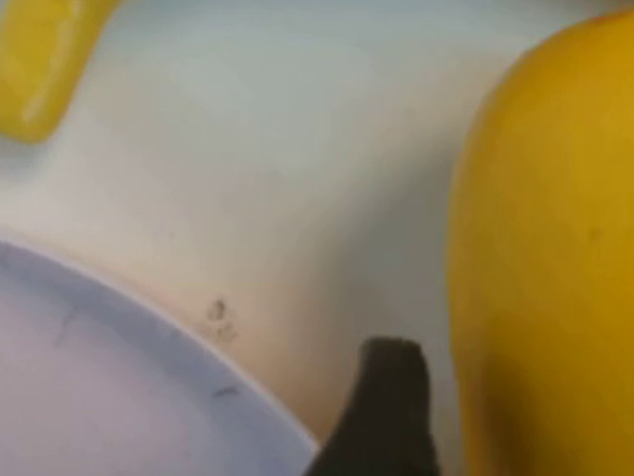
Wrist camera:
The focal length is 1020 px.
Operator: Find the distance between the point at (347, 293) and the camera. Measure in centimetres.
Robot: 17 cm
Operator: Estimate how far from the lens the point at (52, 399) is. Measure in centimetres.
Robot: 18 cm
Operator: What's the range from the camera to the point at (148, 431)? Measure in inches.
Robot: 7 in
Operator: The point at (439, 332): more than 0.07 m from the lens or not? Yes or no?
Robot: yes
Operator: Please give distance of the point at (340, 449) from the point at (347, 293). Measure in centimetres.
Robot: 9 cm
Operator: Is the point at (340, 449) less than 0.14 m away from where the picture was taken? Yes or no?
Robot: yes
